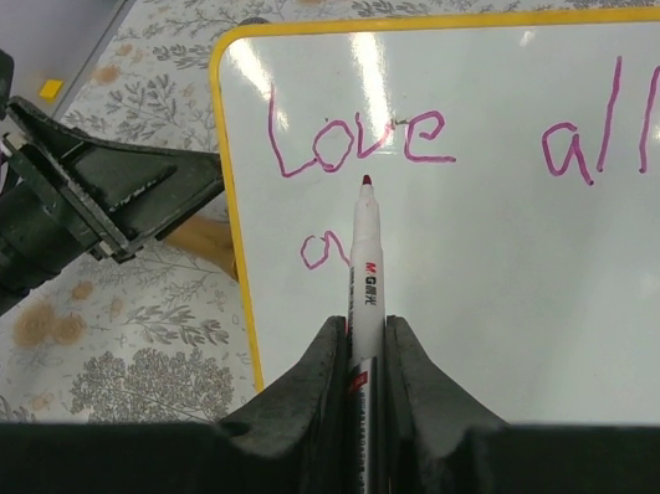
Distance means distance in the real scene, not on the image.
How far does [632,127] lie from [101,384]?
17.62 inches

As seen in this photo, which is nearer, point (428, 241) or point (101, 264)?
point (428, 241)

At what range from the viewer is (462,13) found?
53.8 cm

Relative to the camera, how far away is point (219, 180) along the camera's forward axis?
33.2 cm

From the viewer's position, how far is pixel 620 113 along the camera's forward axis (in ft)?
0.75

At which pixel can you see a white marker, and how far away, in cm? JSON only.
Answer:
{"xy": [364, 252], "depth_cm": 15.4}

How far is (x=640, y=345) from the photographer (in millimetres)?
263

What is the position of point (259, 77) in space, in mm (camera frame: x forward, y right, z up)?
(285, -36, 88)

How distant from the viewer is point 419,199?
277 millimetres

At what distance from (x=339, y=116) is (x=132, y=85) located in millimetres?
438

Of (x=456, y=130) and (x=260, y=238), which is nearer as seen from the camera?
(x=456, y=130)

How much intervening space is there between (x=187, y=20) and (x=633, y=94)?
1.833ft

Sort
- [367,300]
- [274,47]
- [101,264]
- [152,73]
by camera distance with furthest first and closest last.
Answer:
1. [152,73]
2. [101,264]
3. [274,47]
4. [367,300]

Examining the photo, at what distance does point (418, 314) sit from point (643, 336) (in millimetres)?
118

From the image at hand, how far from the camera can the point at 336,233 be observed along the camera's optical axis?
0.30 m

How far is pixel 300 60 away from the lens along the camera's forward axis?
0.896ft

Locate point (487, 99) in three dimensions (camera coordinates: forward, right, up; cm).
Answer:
(24.8, 7.4, 6.9)

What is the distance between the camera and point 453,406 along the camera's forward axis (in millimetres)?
84
